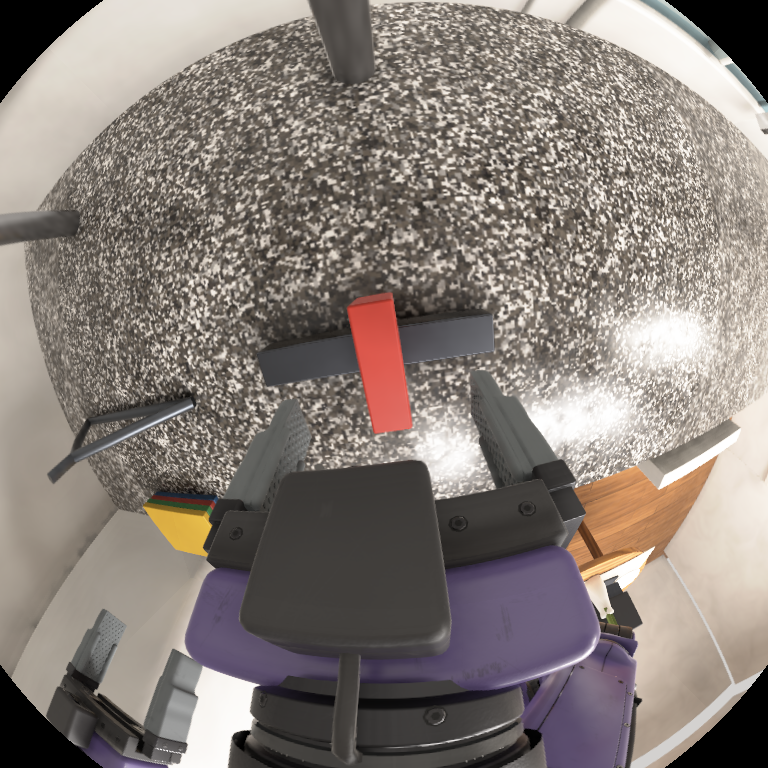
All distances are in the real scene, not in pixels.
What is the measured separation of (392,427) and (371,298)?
0.095 m

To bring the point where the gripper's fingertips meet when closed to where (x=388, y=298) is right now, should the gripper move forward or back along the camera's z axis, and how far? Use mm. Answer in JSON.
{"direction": "forward", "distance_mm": 20}

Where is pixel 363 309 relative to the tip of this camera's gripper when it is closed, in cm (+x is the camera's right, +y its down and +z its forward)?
(-1.4, -6.0, 2.0)

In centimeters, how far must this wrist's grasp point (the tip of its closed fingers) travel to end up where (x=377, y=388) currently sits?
4.2

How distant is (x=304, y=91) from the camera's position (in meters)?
0.174

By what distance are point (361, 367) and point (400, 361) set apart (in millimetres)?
27

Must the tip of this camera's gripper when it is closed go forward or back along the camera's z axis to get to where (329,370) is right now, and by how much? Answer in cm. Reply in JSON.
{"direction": "forward", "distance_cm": 9.8}

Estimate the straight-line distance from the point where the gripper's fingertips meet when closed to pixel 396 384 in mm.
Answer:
42

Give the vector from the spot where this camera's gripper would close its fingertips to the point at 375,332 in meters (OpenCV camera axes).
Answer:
(-0.006, -0.046, 0.026)

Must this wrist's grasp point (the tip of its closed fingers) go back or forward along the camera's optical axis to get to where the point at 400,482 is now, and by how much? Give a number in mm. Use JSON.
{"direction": "back", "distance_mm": 108}

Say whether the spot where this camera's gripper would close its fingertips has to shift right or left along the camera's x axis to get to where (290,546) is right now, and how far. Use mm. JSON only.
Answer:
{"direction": "left", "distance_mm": 16}

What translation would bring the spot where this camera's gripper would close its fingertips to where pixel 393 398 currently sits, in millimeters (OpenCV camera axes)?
(6, -2, 44)

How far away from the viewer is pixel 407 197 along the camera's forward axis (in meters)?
0.225

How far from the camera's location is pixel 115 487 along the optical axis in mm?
404

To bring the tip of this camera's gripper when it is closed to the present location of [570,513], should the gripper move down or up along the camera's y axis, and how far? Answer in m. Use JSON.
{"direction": "down", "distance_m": 0.024}

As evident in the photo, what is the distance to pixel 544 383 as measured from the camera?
0.962 ft

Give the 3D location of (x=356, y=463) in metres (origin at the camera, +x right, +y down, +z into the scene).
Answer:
(-0.033, 0.097, 0.338)

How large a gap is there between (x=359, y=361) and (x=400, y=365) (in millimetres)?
28

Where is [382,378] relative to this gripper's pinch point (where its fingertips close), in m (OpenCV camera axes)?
(-0.002, -0.016, 0.038)

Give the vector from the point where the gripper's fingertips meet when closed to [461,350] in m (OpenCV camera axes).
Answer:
(0.068, -0.042, 0.089)
